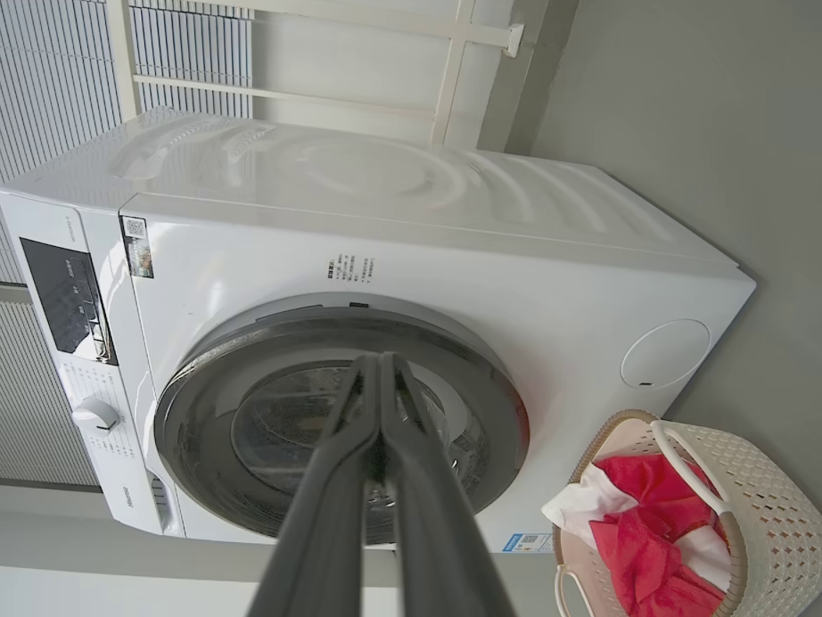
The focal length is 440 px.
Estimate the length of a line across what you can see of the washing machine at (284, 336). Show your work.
Actual span ≈ 78.6 cm
Edges: (34, 305), (680, 387)
Apparent span = √((680 − 34)² + (387 − 305)²) = 651 px
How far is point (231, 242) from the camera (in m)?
0.452
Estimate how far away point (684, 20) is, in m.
0.653
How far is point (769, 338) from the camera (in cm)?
49.2
